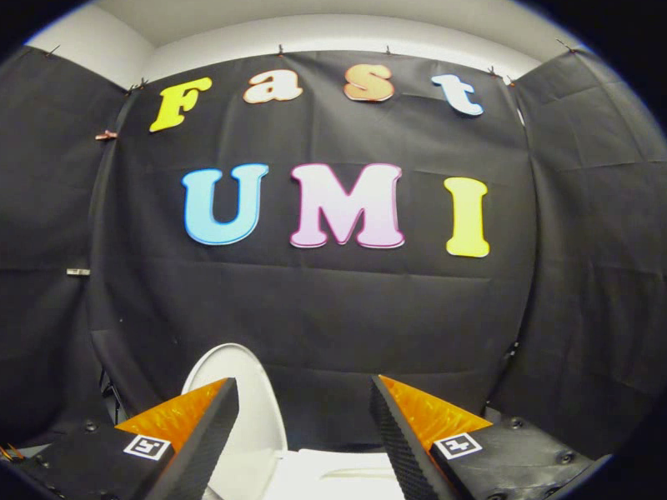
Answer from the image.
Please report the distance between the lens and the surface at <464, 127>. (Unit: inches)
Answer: 35.1 inches
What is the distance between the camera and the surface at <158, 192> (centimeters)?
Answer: 94.8 centimeters
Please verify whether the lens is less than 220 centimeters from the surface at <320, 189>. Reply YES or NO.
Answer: YES
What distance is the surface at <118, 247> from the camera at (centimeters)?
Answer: 94.1 centimeters
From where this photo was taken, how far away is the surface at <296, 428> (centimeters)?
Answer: 83.9 centimeters
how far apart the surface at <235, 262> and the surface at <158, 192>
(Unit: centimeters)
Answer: 51.1 centimeters
